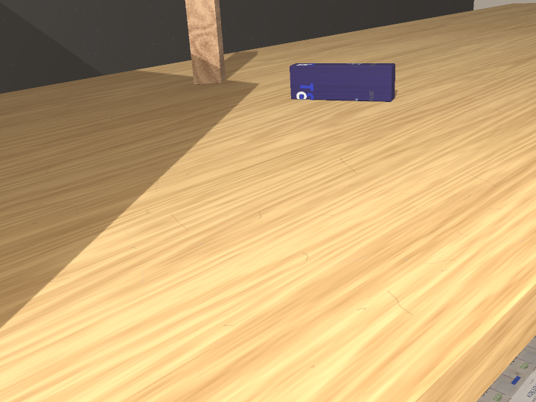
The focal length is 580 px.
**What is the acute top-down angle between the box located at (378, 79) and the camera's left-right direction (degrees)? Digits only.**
24

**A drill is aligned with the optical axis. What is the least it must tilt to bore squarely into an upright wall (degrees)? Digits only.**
21

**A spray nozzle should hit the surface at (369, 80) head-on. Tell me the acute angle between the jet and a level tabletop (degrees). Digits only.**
0

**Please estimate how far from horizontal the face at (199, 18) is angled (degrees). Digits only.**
90

